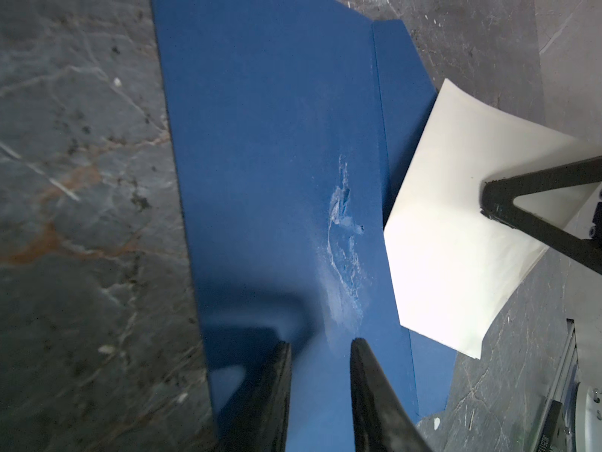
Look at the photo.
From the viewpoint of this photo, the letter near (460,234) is 14.5 cm away.
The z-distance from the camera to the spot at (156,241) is 7.8 cm.
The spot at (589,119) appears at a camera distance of 39.9 cm.
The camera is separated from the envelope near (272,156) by 9.8 cm.
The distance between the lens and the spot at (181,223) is 8.2 cm.
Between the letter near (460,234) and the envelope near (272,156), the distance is 12.1 cm.
